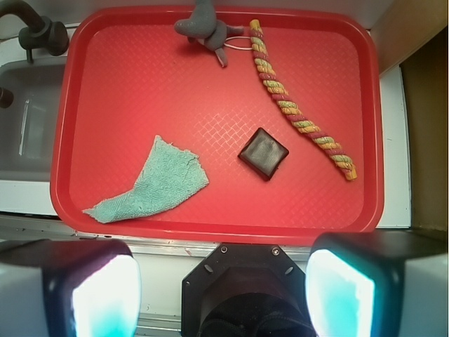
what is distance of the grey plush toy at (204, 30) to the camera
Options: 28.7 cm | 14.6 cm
28.7 cm
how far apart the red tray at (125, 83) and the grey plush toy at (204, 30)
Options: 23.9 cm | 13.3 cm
13.3 cm
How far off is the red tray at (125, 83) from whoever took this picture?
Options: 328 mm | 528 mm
328 mm
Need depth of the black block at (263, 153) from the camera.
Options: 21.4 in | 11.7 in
11.7 in
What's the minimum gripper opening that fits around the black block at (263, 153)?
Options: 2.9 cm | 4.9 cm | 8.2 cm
4.9 cm
